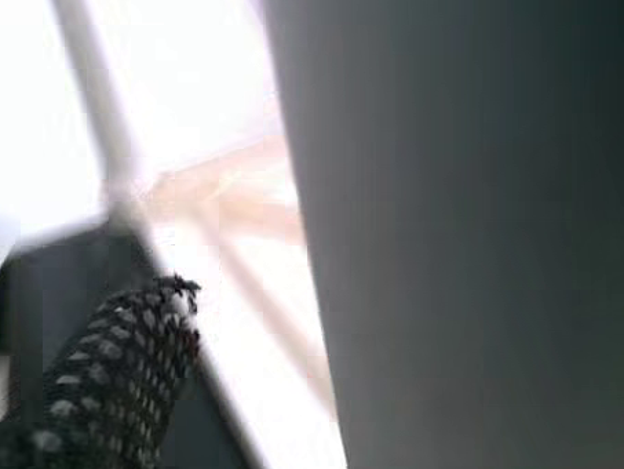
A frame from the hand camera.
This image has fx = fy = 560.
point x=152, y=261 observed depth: 19 inches
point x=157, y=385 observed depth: 3 inches
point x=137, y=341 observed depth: 3 inches
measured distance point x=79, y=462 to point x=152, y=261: 17 inches
